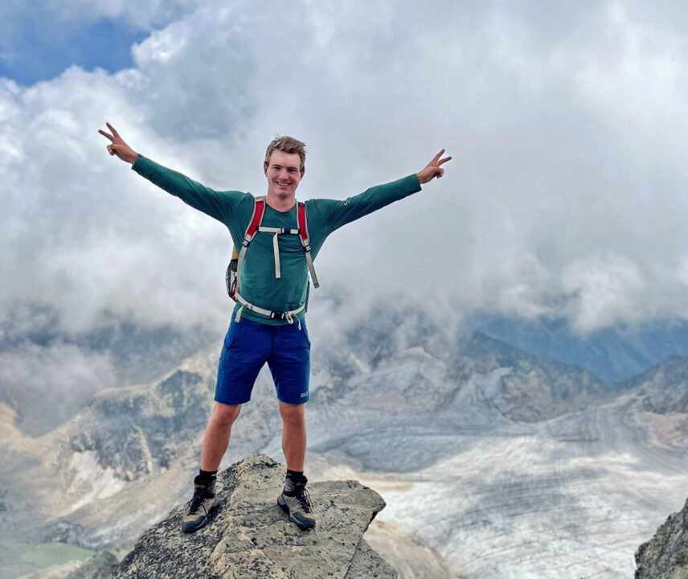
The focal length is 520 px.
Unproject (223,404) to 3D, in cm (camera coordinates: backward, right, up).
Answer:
(-647, -151, -144)

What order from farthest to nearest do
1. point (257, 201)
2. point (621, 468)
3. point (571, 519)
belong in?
point (621, 468), point (571, 519), point (257, 201)

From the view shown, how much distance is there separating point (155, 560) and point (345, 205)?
534cm

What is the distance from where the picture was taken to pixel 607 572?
1167 inches

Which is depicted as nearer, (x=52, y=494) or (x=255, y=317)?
(x=255, y=317)

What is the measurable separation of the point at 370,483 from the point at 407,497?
4.72 meters

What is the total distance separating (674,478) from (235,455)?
43.2 meters

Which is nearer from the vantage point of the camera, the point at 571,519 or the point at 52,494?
the point at 571,519

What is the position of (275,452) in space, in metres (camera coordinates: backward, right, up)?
(-57.69, -7.63, -18.07)

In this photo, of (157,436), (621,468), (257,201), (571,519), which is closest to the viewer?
(257,201)

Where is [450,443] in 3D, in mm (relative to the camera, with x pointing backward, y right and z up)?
(-55344, 11342, -16392)

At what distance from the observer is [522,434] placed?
56.3m

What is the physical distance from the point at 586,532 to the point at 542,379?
4545 centimetres

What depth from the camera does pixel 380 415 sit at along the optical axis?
68188 mm

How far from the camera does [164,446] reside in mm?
74375

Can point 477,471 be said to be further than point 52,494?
No

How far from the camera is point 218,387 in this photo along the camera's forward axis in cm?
646

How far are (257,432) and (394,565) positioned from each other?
38831 millimetres

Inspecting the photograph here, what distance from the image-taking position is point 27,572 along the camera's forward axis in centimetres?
4834

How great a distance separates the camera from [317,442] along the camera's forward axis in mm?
61062

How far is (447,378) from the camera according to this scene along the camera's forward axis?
76.2m

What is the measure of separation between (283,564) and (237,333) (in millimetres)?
2889

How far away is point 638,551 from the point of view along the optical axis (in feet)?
29.7
